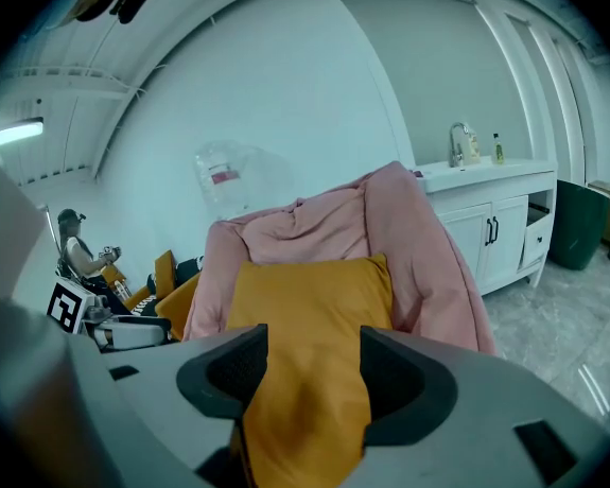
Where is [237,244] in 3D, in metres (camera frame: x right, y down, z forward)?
(-0.214, 0.001, 0.486)

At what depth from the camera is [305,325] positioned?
26.3 centimetres

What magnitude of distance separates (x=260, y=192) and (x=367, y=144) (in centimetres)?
74.9

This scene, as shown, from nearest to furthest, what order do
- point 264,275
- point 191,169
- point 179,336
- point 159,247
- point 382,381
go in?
1. point 382,381
2. point 264,275
3. point 179,336
4. point 191,169
5. point 159,247

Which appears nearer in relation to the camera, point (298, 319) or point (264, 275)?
point (298, 319)

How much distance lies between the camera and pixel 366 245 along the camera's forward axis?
393 mm

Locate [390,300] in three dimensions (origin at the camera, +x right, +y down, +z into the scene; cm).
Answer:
(16.8, 11.1, 28.1)

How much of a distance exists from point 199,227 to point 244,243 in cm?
117.0

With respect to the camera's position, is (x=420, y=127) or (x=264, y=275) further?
(x=420, y=127)

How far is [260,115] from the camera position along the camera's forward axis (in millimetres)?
900

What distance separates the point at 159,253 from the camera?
1.657 metres

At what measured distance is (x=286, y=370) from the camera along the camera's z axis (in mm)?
220

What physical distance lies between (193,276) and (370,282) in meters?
1.728

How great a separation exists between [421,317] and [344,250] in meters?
0.229

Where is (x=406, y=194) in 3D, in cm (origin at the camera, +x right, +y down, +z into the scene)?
(21.3, -10.5, 29.6)

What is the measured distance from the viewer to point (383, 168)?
0.371 metres

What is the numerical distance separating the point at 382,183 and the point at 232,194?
0.817 m

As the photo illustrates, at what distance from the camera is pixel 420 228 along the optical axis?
0.258 metres

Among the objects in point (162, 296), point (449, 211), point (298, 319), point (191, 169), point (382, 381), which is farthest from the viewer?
point (162, 296)

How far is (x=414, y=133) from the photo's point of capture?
78.7 cm

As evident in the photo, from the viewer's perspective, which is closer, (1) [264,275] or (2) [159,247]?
(1) [264,275]

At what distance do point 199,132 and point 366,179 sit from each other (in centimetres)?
139.2

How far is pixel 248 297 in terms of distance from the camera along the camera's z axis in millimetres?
332
